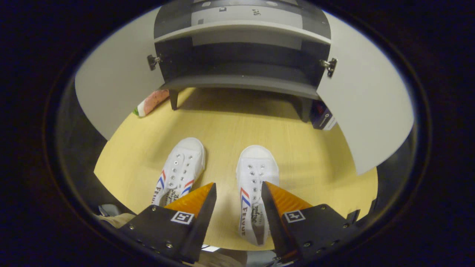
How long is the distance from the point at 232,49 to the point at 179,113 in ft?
1.22

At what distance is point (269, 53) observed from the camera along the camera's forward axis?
378 mm

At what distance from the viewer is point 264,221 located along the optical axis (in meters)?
0.14

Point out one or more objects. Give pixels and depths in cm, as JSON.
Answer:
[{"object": "pale wooden floor", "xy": [237, 126], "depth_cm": 32.0}]

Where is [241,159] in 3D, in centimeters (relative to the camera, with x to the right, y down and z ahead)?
(0.5, 4.9, 21.8)

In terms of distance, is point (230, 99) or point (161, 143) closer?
point (161, 143)

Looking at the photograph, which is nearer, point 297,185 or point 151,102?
point 297,185

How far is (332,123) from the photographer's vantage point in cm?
28.8

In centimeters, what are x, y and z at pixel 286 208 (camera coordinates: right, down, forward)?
(4.1, 7.1, 8.0)

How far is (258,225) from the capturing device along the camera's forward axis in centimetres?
13.5

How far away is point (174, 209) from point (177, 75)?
42.8 centimetres

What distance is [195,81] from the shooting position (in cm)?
27.1

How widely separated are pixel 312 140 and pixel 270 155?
6.40 inches

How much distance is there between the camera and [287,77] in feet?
0.97

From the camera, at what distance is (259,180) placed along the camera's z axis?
0.20 m

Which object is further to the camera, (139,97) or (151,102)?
(151,102)

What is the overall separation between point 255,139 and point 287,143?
0.09m

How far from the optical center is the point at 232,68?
34.6 cm
